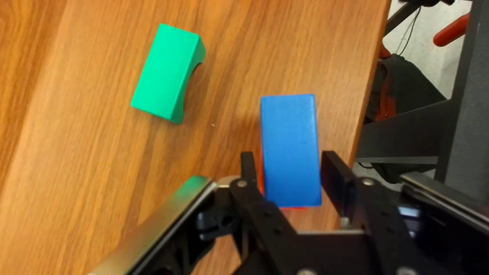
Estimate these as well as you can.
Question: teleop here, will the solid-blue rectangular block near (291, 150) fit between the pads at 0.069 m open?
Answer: yes

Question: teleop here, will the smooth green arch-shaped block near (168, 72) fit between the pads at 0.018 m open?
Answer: no

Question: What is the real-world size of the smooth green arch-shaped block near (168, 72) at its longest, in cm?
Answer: It measures roughly 6.1 cm.

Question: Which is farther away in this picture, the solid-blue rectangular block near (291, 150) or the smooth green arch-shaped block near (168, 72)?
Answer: Looks like the smooth green arch-shaped block.

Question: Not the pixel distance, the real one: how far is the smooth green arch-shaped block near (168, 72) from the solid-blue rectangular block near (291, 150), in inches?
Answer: 3.9 in

